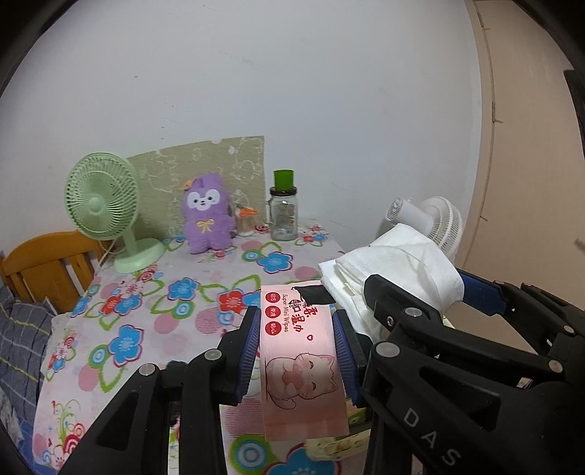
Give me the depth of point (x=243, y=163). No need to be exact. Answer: Close to 62 cm.
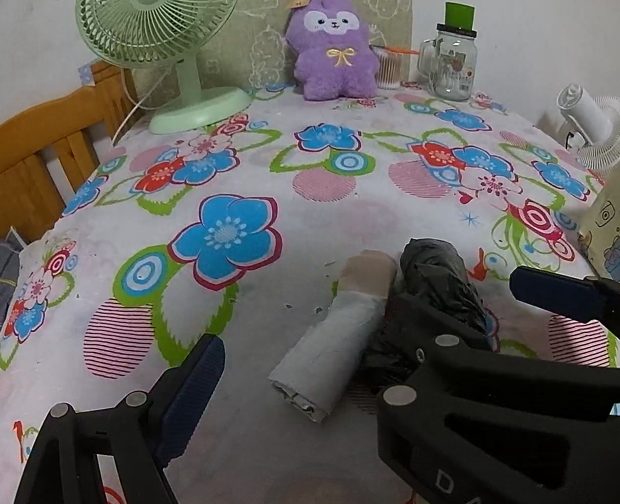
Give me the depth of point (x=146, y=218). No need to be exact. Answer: Close to 24 cm.
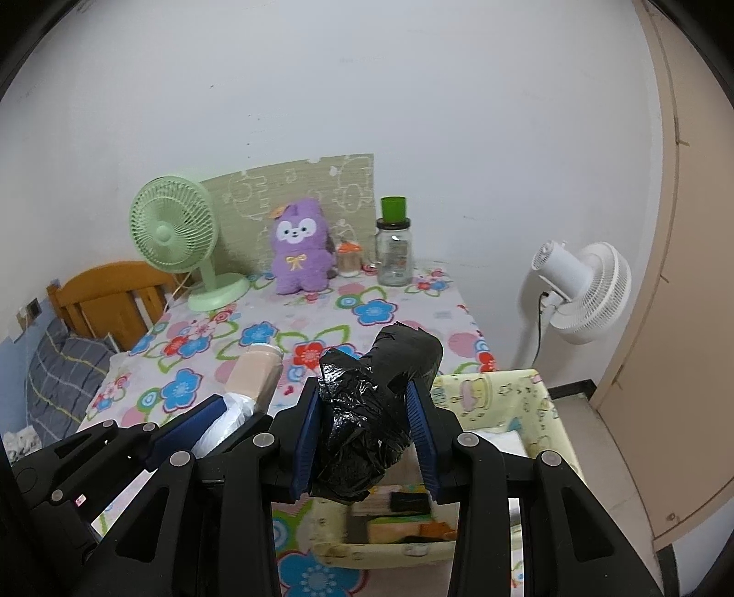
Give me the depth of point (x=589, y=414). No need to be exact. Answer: Close to 99 cm.
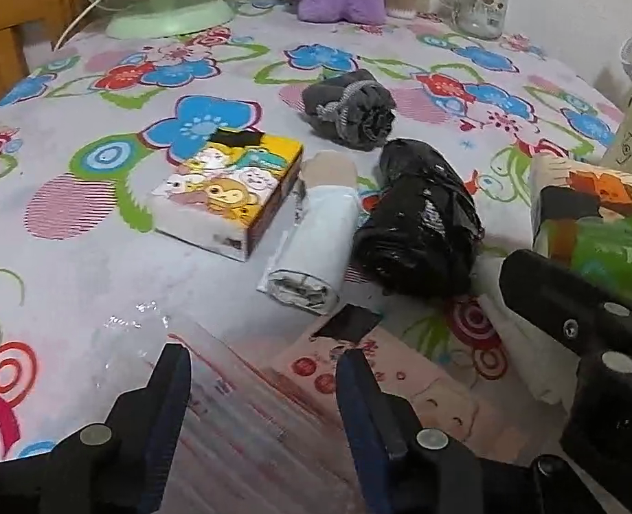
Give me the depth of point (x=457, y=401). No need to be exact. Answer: Close to 14 cm.
